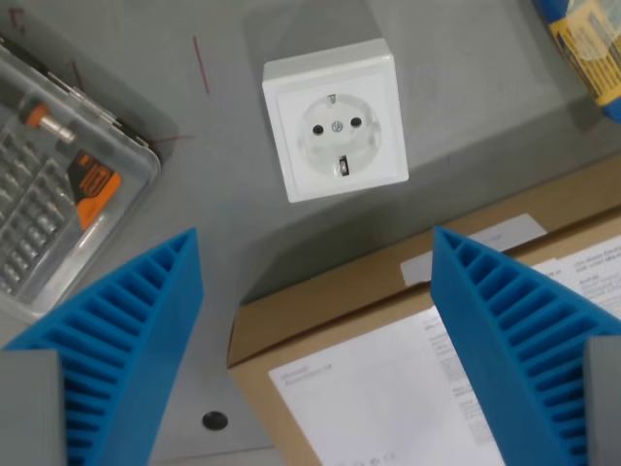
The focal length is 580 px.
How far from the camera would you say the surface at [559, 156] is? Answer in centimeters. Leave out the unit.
33.4

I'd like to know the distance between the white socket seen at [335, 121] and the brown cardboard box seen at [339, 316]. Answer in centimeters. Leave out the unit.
10.0

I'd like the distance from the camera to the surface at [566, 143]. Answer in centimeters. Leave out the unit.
33.1

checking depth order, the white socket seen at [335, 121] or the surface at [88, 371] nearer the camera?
surface at [88, 371]

